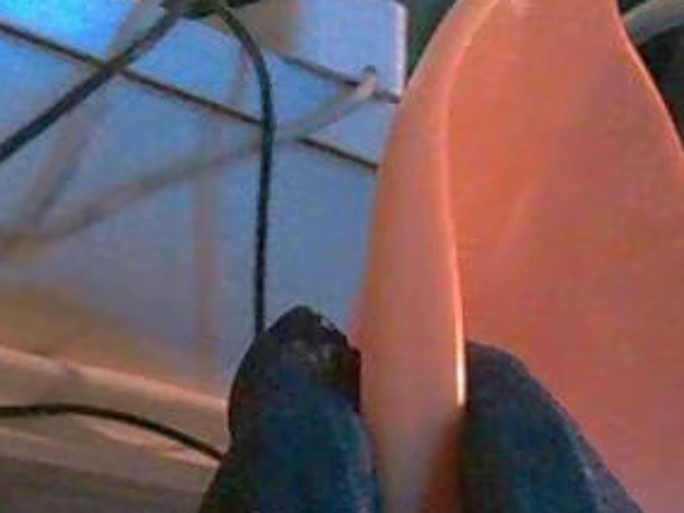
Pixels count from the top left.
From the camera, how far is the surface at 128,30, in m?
0.507
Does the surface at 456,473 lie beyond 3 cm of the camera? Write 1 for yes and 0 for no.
1
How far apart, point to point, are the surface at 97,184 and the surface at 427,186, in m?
0.472
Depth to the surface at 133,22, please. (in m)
0.506
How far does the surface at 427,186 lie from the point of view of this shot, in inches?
3.6
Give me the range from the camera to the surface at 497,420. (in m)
0.074
